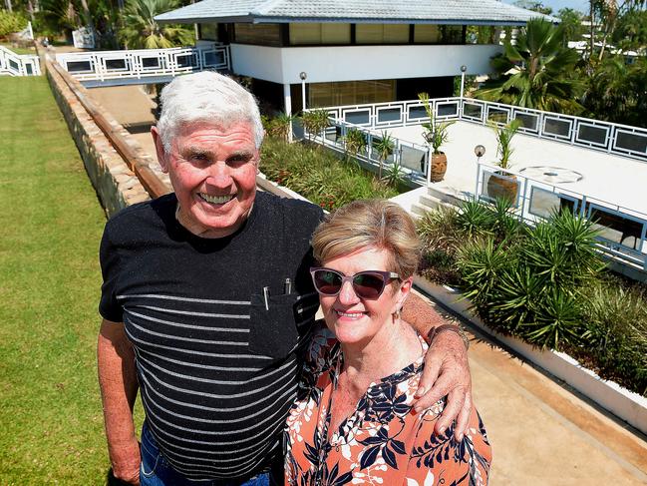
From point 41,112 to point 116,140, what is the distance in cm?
1238

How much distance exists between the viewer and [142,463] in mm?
2346

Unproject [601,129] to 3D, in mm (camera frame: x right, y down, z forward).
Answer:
(8203, -3352, 15375)

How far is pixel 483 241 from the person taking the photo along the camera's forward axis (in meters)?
8.09

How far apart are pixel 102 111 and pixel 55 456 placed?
10767 mm

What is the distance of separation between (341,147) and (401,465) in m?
13.6

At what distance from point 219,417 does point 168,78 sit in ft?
71.3

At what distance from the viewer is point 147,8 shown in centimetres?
2895

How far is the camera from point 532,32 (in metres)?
18.8

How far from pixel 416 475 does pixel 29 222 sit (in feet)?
28.1

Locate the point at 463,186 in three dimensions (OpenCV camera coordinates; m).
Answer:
(3.26, -1.33, 12.17)

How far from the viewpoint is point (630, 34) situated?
52156mm

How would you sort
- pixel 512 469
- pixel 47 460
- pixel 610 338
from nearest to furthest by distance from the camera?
pixel 47 460 < pixel 512 469 < pixel 610 338

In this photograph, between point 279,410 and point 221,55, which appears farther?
point 221,55

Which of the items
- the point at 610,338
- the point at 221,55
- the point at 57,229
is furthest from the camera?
the point at 221,55

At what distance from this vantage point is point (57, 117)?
1733 cm

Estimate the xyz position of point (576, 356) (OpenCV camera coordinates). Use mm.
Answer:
(3009, 1351, 6195)

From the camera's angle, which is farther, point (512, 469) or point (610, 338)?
point (610, 338)

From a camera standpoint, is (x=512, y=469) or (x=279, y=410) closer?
(x=279, y=410)

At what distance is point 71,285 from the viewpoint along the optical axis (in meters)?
6.35

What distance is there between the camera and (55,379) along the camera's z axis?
4664 millimetres

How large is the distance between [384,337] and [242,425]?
25.6 inches

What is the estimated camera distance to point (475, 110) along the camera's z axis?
20.0 metres
